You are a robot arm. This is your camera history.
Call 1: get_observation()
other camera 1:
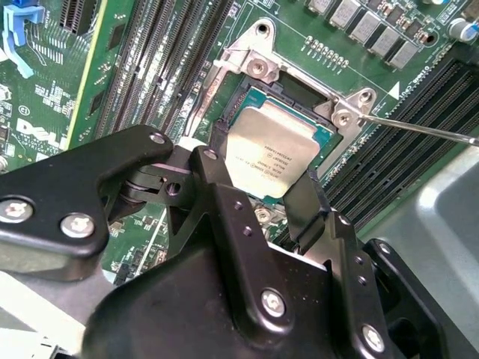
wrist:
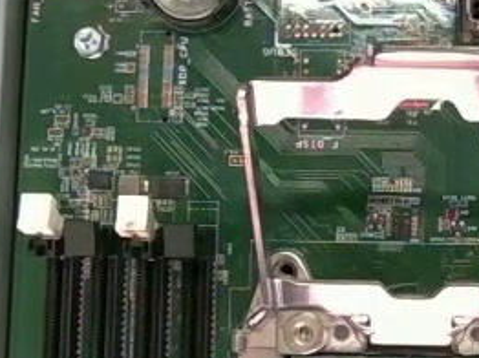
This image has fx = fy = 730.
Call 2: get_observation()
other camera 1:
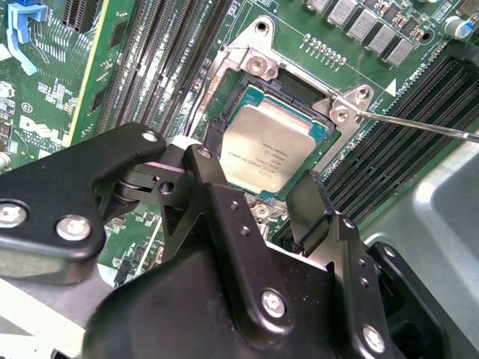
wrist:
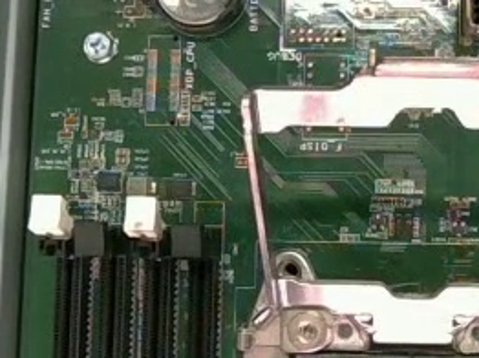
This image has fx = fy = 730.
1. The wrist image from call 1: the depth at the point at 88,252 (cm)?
approximately 15.3 cm
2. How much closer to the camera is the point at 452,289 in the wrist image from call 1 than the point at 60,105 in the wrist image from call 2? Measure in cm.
2.8 cm
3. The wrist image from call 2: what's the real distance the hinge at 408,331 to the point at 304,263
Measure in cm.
approximately 2.8 cm
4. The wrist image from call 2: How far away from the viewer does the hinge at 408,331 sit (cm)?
approximately 15.6 cm
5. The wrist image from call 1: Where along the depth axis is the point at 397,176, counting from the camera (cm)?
approximately 16.1 cm
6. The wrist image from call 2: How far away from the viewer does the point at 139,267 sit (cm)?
approximately 17.0 cm
